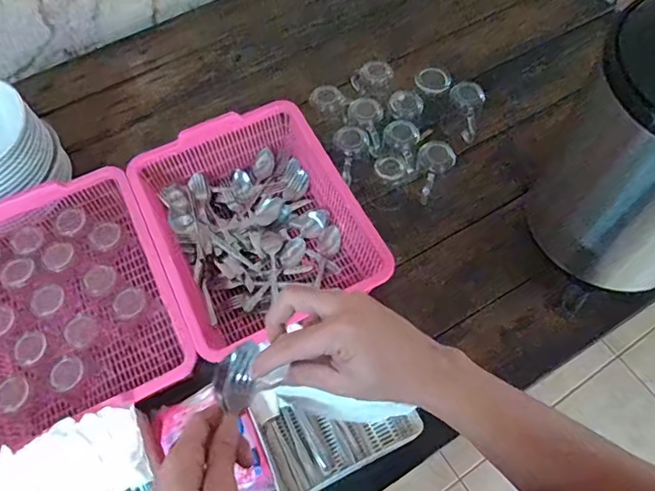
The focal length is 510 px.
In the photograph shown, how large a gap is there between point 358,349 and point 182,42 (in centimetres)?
100.5

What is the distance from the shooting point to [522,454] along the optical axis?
1.292 ft

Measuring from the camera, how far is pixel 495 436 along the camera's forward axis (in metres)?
0.396

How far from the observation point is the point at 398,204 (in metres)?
0.889

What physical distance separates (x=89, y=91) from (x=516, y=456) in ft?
3.597

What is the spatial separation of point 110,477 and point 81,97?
2.619 ft

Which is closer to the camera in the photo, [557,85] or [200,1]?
[557,85]

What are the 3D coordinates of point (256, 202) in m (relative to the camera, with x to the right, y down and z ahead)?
(-0.125, -0.076, 0.892)

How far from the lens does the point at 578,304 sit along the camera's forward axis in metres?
0.785

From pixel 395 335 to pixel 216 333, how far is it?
434 millimetres

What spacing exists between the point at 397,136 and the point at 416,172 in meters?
0.071

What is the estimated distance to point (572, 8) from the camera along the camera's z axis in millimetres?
1056

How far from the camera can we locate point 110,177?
83.6cm

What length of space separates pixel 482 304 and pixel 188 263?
49.6 centimetres

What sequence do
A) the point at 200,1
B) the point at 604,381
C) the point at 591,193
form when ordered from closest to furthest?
the point at 591,193 < the point at 200,1 < the point at 604,381

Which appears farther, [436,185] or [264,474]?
[436,185]

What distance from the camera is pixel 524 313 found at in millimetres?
818

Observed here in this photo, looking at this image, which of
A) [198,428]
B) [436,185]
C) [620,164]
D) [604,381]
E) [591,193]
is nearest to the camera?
[198,428]

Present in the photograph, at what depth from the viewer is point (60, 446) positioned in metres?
0.633

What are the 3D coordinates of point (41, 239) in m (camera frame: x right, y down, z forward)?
(-0.444, -0.010, 0.785)

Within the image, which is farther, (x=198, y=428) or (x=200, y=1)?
(x=200, y=1)

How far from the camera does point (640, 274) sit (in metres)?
0.713

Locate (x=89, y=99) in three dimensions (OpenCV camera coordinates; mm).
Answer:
(-512, -315, 1090)
